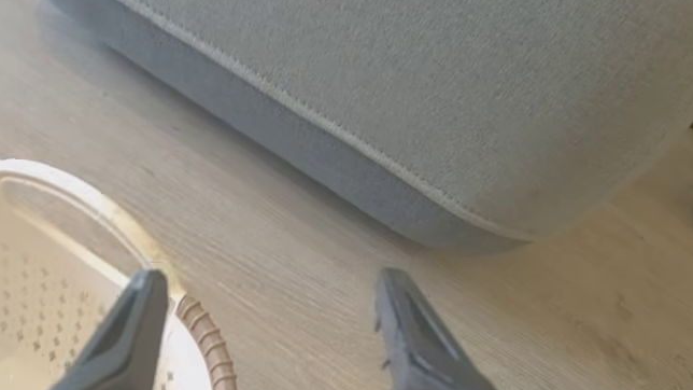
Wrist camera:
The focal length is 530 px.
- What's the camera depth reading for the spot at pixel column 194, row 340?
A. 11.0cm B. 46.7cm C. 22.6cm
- C
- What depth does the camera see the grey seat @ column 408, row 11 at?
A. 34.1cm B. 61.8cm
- A
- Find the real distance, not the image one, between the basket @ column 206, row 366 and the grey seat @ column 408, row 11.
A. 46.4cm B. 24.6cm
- B
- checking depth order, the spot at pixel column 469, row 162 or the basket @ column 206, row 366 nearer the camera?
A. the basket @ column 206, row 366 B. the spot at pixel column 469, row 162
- A
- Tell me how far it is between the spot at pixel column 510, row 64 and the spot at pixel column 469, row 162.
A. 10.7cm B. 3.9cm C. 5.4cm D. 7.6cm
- D
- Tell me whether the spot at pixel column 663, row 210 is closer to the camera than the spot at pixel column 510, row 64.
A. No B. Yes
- A
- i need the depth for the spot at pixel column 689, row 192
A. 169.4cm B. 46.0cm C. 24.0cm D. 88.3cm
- D
